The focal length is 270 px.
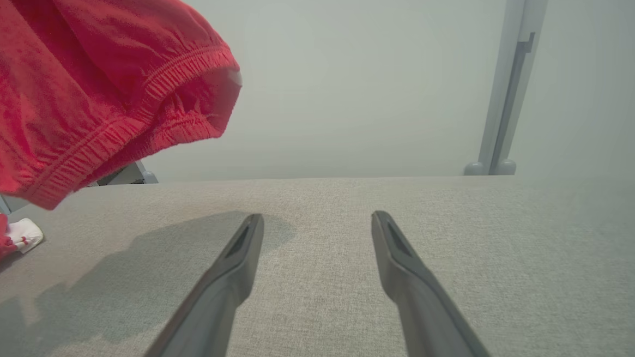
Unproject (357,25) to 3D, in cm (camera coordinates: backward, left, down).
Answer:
(-51.0, -7.7, -29.3)

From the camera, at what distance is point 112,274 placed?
0.887 ft

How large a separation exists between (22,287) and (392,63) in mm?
640

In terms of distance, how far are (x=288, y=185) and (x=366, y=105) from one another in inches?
11.59

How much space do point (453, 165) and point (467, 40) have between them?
263 mm

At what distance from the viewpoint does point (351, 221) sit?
302 mm

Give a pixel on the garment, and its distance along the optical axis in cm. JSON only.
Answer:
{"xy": [74, 88], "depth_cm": 15.5}

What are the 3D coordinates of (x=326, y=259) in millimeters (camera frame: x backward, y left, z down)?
(-256, -8, 76)

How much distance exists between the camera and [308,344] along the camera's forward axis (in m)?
0.190

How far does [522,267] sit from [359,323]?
5.89 inches

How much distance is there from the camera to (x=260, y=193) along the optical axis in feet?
1.264

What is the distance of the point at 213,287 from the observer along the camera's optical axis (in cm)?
7.1

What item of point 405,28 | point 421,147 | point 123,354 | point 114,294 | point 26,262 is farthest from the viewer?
point 421,147

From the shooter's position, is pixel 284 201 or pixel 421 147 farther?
pixel 421 147

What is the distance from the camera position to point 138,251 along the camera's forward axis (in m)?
0.297

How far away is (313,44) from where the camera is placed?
539mm

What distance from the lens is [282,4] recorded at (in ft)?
1.666

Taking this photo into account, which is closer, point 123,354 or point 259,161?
point 123,354
